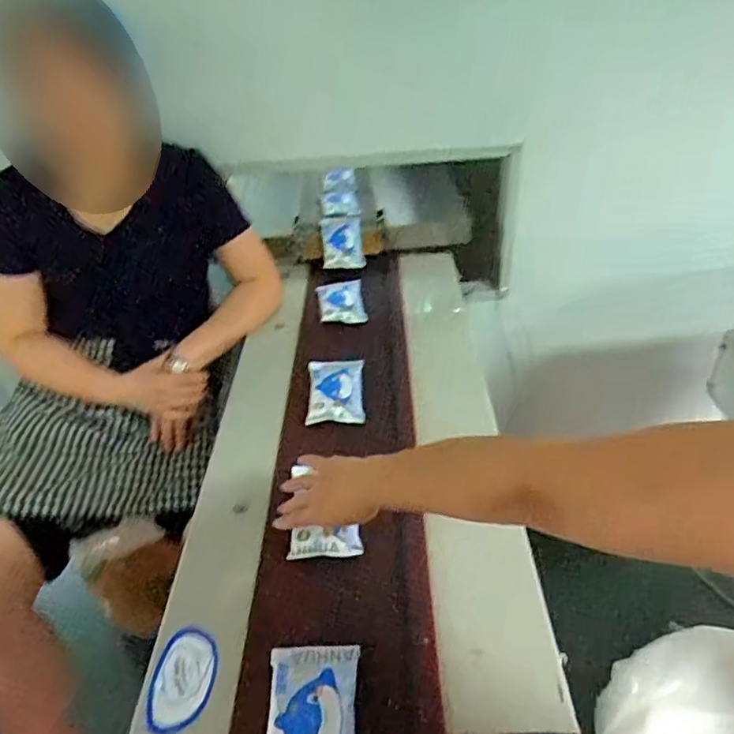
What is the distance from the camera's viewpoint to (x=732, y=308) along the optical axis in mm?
1329

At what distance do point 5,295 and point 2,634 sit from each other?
53.2cm

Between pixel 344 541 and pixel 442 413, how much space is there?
52.3 centimetres

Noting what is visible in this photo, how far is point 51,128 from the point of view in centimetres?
102.1

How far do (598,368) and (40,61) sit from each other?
1318 millimetres

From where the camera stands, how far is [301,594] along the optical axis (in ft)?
2.144

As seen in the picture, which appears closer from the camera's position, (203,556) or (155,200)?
(203,556)

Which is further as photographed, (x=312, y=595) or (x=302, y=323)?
(x=302, y=323)

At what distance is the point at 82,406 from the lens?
991mm

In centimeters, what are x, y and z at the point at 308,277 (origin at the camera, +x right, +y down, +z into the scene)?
(-11.3, -17.5, 111.4)

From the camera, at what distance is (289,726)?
51.4 centimetres

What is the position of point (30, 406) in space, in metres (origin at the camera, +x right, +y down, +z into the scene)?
(-0.579, 0.067, 0.983)

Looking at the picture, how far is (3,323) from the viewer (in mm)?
945

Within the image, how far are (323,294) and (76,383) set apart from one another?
449 mm

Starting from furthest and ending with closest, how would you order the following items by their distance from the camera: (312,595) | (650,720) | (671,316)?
(671,316), (650,720), (312,595)

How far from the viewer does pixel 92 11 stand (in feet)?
2.647

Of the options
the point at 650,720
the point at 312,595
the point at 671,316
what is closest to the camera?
the point at 312,595

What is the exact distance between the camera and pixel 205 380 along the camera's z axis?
0.990 m

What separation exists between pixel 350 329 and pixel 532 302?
462 millimetres

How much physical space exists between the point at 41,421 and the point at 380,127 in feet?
2.501

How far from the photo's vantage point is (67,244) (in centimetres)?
96.4

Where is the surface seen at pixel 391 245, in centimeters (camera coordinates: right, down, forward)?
(5.2, -26.1, 122.6)

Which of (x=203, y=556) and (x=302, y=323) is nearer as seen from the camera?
(x=203, y=556)
